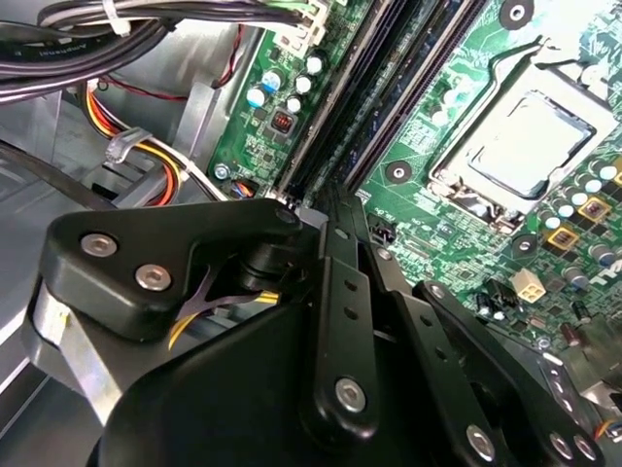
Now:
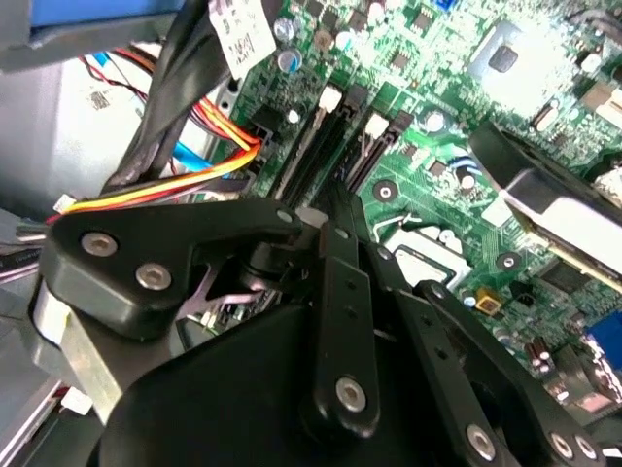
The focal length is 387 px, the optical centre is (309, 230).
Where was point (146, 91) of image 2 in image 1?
out of view
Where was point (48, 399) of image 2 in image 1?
hidden
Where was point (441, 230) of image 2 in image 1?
[584, 68]
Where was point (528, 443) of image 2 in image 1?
on the gripper
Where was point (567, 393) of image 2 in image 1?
out of view
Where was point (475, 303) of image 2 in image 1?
[615, 174]
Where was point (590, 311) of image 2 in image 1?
out of view
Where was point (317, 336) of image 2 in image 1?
on the gripper
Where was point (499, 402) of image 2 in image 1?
on the gripper
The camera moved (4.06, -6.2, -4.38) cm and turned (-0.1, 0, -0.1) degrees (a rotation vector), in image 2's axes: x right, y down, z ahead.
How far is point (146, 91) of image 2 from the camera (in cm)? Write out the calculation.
Same point in image 1: out of view, so can't triangulate
Depth by eye ≈ 13.2 cm
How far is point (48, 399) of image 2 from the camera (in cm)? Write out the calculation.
Same point in image 1: hidden, so can't triangulate
Depth by eye ≈ 20.3 cm
